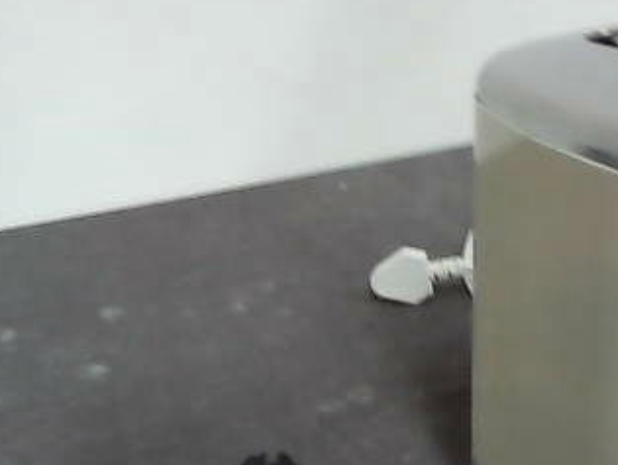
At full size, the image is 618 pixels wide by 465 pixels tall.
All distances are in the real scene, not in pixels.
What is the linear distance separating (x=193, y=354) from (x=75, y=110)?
0.282m

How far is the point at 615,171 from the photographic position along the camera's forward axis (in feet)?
0.736

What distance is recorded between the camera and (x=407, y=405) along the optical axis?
0.442 metres

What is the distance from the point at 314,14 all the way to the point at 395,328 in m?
0.323

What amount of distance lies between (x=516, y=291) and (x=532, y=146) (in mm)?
52

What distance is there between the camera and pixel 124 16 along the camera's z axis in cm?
69.0

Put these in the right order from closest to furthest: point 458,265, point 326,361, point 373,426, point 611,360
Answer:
1. point 611,360
2. point 373,426
3. point 326,361
4. point 458,265

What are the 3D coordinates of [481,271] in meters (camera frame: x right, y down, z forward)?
(0.061, 0.014, 0.317)

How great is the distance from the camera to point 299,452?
1.346ft

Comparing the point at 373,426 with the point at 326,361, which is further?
the point at 326,361

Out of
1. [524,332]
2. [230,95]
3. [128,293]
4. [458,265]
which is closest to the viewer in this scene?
[524,332]

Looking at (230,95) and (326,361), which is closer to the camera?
(326,361)

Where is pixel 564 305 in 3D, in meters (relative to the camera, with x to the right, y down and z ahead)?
(0.073, 0.021, 0.260)

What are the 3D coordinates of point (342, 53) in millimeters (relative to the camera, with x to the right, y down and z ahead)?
(27, -147, 755)

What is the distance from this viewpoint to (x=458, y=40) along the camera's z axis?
0.784 metres

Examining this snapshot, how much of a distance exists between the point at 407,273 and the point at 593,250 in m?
0.308

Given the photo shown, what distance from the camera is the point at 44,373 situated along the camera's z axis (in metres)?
0.495

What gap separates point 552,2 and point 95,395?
54.3cm

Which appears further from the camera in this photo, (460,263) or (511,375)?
(460,263)

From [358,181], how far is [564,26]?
0.769 feet

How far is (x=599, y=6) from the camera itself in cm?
81.7

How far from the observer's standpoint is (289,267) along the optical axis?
60.6 cm

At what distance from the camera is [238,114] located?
29.31 inches
